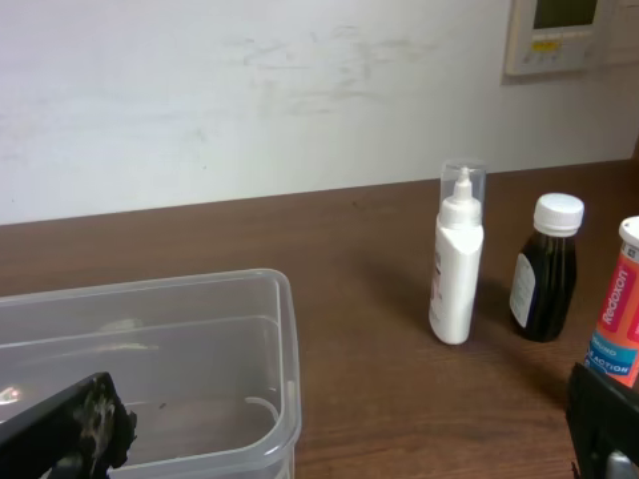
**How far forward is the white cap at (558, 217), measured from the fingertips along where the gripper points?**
7.9 inches

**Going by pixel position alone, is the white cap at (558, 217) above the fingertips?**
Yes

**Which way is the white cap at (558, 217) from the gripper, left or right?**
Right

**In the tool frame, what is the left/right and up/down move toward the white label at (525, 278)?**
5.9 inches right / 3.6 inches down

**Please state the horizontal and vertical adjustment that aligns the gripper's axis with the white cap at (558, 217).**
6.2 inches right / 1.5 inches down

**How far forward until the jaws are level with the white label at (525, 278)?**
8.3 inches

